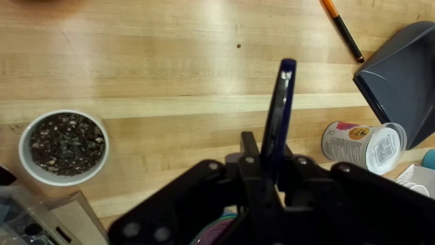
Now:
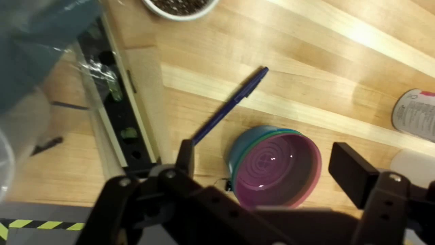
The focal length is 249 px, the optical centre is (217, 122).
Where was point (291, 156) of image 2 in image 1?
hidden
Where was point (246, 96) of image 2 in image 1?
hidden
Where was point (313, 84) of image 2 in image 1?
hidden
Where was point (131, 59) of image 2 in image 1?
[57, 215]
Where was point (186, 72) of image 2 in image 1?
[115, 198]
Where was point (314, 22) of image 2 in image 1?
[214, 113]
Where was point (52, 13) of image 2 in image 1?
out of view
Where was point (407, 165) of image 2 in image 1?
hidden
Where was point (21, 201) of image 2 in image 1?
out of view
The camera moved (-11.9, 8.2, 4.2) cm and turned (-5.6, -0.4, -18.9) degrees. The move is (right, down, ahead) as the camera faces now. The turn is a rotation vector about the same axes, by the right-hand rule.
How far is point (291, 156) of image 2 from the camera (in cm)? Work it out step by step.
Match in image 1: hidden, so can't triangulate
Depth by eye ≈ 36.9 cm
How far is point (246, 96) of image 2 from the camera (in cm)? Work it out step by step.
Match in image 1: hidden, so can't triangulate
Depth by eye ≈ 33.4 cm
